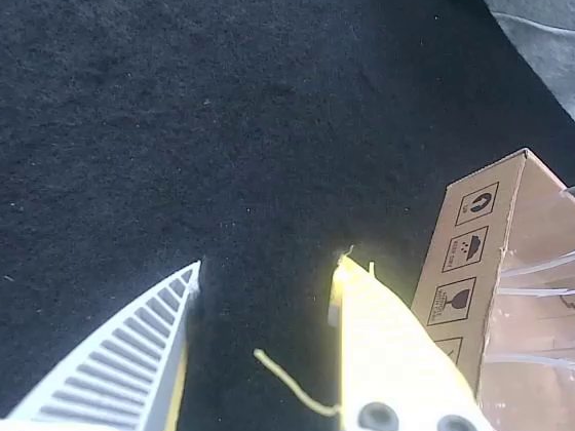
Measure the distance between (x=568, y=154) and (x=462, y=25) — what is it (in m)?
0.132

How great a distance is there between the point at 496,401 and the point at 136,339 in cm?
21.6

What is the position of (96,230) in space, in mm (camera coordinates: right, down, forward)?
(-72, 6, 172)

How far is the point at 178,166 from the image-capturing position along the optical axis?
0.653 ft

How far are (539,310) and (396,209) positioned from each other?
11.6 centimetres

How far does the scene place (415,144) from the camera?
0.945ft

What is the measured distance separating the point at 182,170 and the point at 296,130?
70 millimetres

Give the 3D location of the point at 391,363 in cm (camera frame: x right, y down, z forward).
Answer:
(2.1, 3.0, 9.7)

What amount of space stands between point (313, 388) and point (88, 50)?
17.2 centimetres

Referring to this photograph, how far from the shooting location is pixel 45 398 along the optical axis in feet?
0.278

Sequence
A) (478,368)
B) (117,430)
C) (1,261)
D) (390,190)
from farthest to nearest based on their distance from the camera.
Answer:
(390,190)
(478,368)
(1,261)
(117,430)

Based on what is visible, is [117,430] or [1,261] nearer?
[117,430]

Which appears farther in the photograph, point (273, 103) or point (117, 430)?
point (273, 103)

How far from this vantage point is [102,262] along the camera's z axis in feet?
0.557

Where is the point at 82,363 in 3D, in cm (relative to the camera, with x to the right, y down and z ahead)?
(-4.2, 3.0, 9.4)

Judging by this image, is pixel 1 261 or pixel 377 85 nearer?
pixel 1 261

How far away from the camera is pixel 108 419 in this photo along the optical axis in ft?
0.268

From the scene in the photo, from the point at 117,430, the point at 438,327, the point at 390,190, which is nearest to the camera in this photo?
the point at 117,430

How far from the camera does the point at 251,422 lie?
0.591 feet

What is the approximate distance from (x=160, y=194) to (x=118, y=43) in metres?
0.072

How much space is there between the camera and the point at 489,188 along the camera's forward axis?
0.853ft

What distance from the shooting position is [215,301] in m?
0.188

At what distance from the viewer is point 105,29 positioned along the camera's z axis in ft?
0.663
